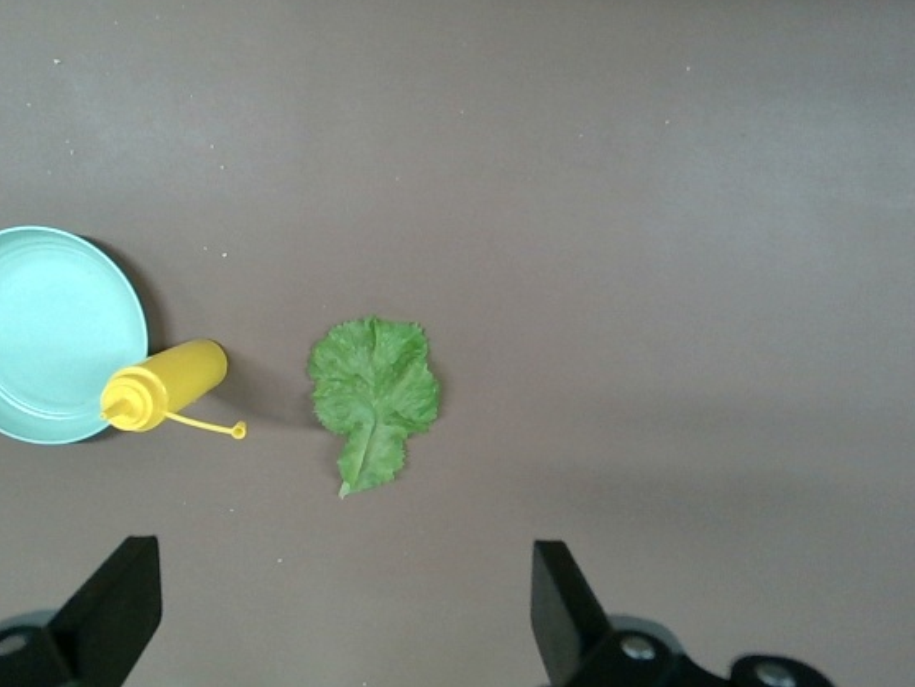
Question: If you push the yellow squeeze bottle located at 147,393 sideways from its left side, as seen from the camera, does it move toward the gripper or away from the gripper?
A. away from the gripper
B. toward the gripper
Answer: B

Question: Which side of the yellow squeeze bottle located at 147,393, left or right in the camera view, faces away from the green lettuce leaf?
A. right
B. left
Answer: B

